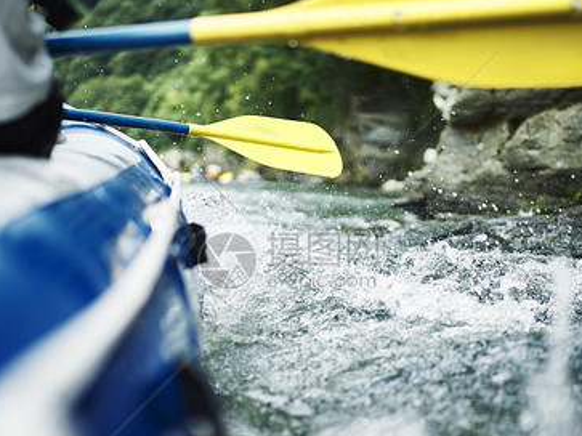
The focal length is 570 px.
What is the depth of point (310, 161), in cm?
184.7
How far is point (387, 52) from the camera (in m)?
1.135
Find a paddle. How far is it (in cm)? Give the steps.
Position in the image: (244, 140)
Endpoints: (64, 111), (340, 156)
Apparent size = sqrt((340 - 64)**2 + (156 - 111)**2) = 280 px
Actual size ~ 90.0 cm
Distance = focal length * actual size / apparent size = 570 * 90.0 / 280 = 183.2 cm
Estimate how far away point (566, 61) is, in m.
1.141
